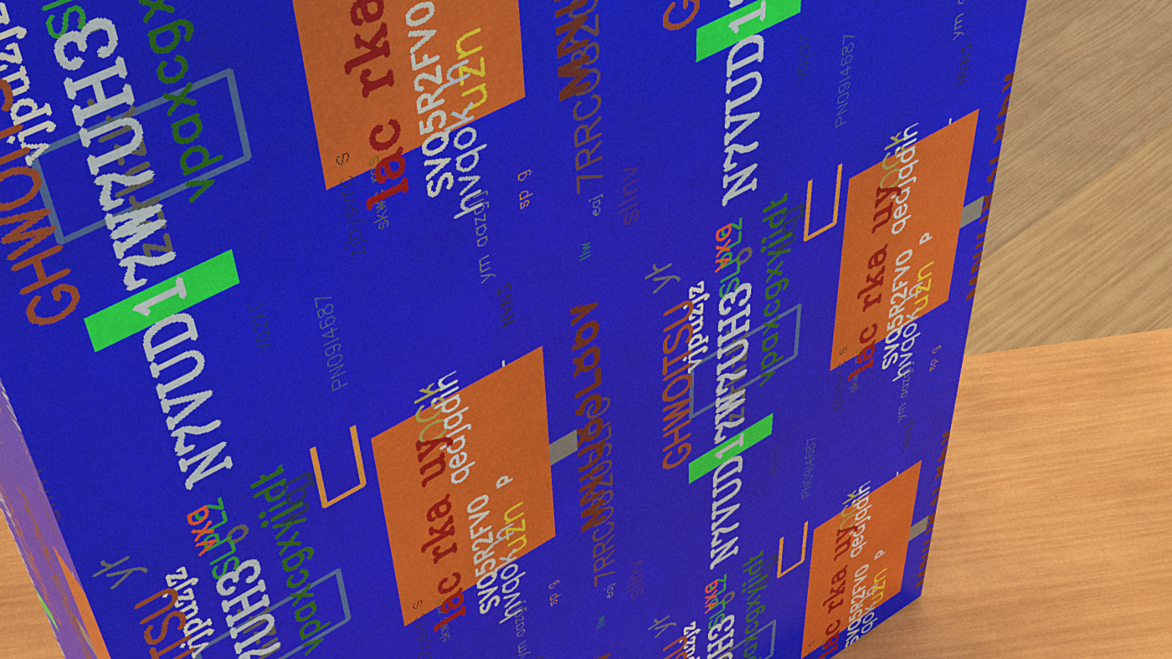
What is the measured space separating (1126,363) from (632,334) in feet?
0.812

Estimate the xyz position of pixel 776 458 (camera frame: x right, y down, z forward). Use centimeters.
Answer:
(3.9, 2.6, 35.1)

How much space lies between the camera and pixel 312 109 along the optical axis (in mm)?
223

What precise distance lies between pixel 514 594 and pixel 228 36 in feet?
0.468

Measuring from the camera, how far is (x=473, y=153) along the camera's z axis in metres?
0.245

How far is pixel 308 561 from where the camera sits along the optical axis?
0.904 feet

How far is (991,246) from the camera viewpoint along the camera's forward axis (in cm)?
198.5

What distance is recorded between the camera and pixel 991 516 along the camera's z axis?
456mm

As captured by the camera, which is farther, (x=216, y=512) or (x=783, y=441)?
(x=783, y=441)

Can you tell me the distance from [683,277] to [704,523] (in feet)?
0.236

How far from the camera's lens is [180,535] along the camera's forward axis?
25.4 cm

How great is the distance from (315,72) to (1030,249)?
2.861 ft

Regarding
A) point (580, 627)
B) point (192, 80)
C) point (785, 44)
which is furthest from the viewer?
point (580, 627)

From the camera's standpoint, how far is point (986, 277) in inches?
40.20

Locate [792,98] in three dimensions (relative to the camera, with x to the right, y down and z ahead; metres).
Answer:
(0.034, -0.038, 0.284)

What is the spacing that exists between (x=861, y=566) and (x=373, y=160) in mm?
210

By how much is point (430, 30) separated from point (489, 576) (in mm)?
118

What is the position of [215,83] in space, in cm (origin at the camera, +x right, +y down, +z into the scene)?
(-4.5, -3.0, 21.1)

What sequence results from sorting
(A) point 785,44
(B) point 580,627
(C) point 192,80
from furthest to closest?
1. (B) point 580,627
2. (A) point 785,44
3. (C) point 192,80

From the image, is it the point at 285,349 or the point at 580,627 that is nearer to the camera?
the point at 285,349

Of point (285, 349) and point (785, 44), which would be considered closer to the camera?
point (285, 349)

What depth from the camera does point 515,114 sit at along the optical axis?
0.807ft

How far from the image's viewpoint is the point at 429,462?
280 millimetres
